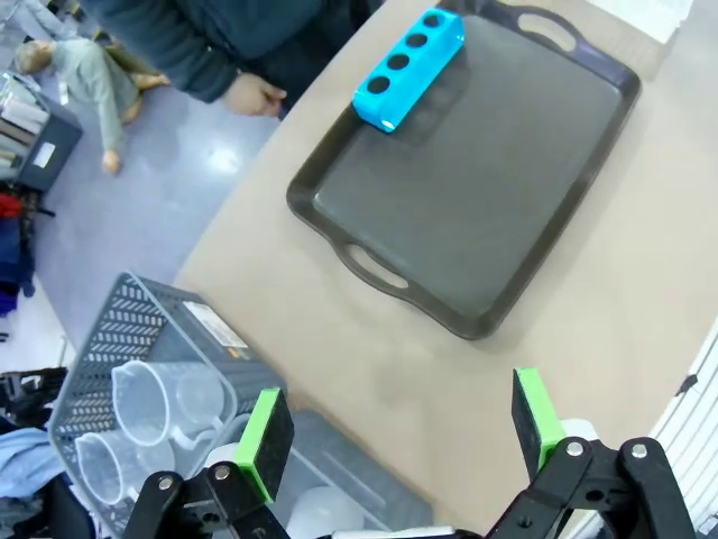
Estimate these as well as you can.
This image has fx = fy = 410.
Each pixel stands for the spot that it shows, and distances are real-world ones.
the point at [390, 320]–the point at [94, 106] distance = 224.2 centimetres
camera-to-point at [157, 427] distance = 43.3 centimetres
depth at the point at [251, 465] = 10.2 centimetres
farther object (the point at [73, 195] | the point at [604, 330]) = the point at [73, 195]
